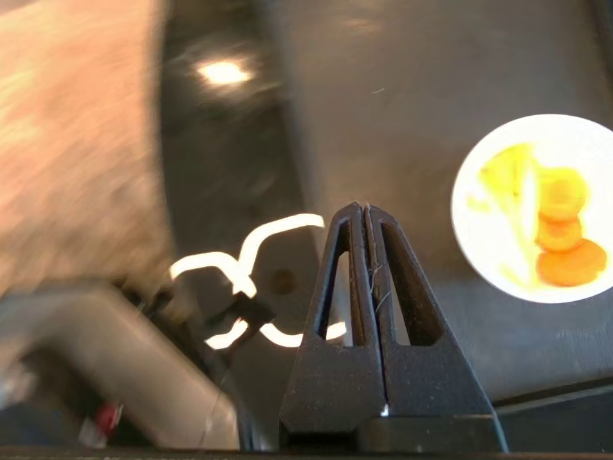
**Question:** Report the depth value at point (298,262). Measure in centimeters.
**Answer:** 32.2 cm

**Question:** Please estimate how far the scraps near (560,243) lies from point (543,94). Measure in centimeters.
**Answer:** 11.3 cm

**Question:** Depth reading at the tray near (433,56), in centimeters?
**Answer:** 31.3 cm

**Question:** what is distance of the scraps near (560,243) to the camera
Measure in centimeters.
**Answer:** 27.7 cm

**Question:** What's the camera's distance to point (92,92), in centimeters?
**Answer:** 103.8 cm

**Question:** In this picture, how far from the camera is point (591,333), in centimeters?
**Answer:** 28.4 cm

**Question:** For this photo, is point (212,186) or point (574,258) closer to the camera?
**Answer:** point (574,258)

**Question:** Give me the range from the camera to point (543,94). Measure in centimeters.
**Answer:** 29.9 cm

